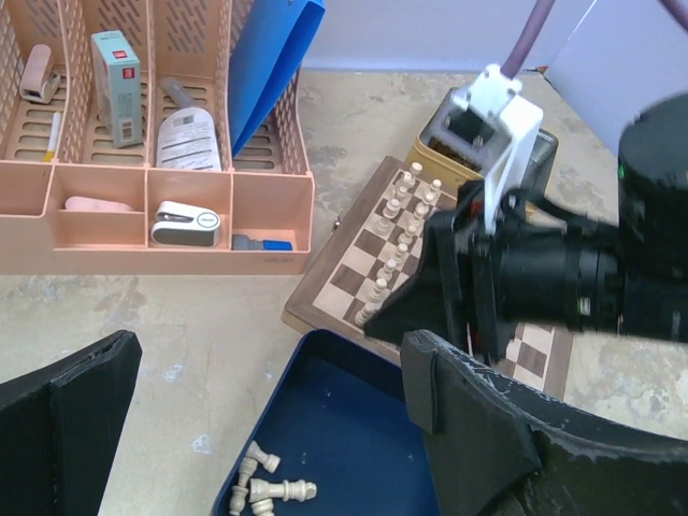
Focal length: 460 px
The side of the gripper that the board near (x=326, y=301) is on is the right.
Seen from the wrist camera, the dark blue tray near (x=342, y=435) is offset from the fingertips by 1.8 inches right.
